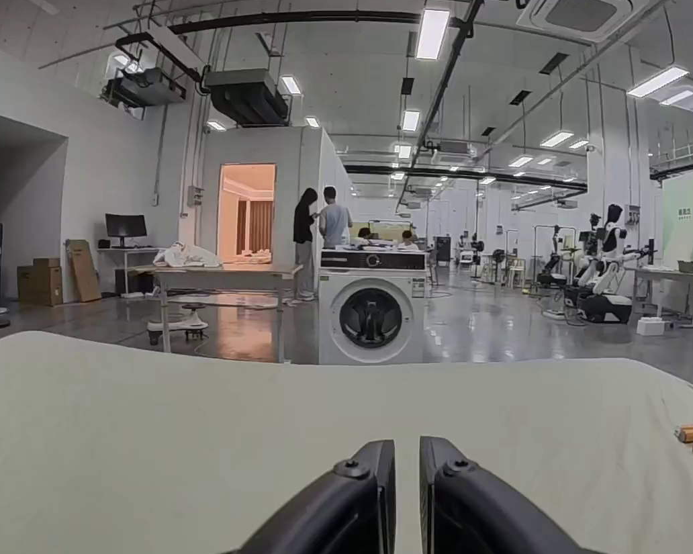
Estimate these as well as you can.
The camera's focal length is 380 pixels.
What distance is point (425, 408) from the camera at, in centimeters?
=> 69.3 centimeters
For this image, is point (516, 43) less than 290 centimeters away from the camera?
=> no
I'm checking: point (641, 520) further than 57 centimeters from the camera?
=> no
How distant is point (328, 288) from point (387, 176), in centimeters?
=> 651.0 centimeters
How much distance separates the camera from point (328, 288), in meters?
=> 2.105 meters
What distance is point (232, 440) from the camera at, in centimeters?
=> 56.8 centimeters
